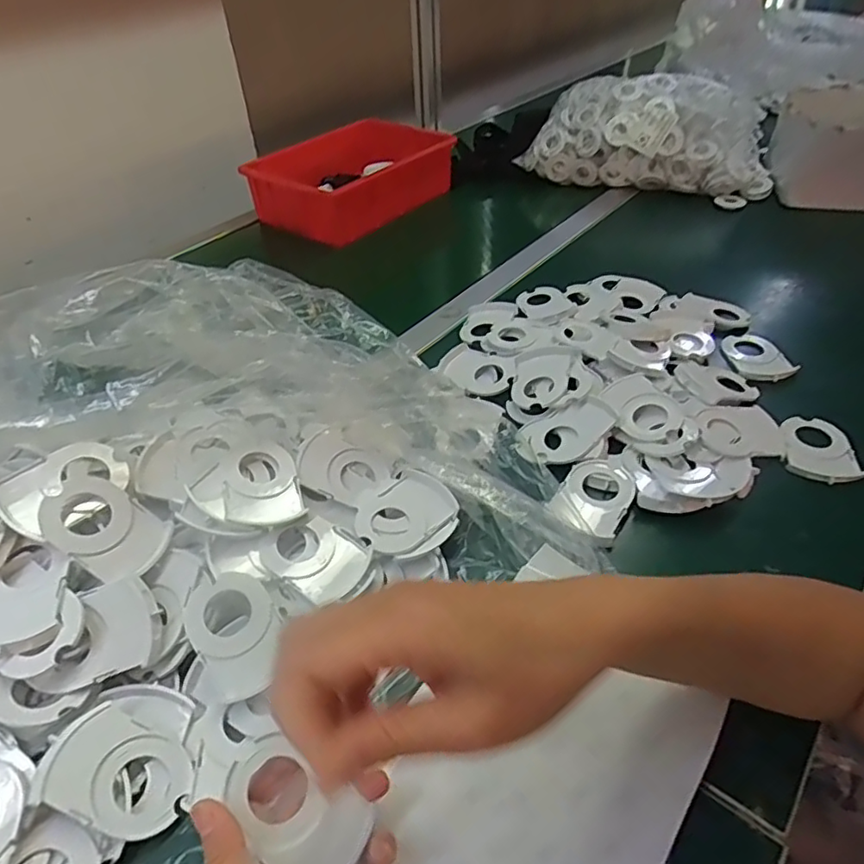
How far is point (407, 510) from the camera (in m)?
0.46
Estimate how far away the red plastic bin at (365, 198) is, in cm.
94.5
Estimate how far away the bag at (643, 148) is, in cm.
91.0
